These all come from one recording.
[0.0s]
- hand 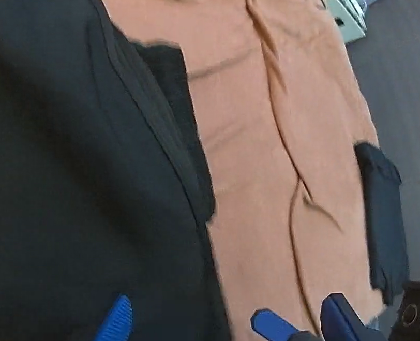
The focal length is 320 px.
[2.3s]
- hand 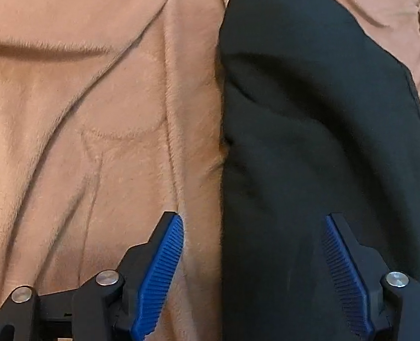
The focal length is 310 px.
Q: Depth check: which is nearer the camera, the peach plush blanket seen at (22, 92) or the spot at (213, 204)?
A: peach plush blanket seen at (22, 92)
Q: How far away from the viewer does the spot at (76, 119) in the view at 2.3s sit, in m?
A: 0.135
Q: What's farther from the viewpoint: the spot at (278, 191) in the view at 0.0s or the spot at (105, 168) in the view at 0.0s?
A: spot at (278, 191) in the view at 0.0s
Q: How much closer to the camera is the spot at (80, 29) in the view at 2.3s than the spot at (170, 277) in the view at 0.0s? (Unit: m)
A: 0.025
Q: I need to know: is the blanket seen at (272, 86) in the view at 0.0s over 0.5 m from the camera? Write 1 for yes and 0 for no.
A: 0
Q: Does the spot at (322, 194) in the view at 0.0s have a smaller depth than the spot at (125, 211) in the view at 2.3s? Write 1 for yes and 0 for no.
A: 0
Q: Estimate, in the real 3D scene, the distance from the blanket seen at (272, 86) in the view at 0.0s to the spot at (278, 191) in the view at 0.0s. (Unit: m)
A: 0.134
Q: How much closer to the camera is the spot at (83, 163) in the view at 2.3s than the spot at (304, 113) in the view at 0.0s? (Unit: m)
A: 0.268
